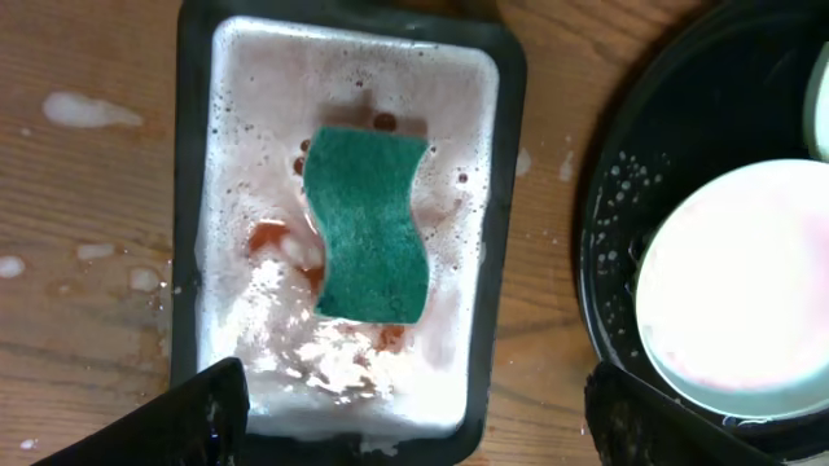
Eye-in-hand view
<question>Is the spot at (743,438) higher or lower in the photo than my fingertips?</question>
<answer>lower</answer>
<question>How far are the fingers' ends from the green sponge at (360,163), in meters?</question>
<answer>0.170</answer>
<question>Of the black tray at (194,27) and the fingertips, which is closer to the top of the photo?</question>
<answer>the black tray at (194,27)</answer>
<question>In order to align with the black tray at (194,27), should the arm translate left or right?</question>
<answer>left</answer>
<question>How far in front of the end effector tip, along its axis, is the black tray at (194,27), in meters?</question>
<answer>0.179</answer>
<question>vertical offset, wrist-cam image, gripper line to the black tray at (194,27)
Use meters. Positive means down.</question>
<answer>-0.073</answer>
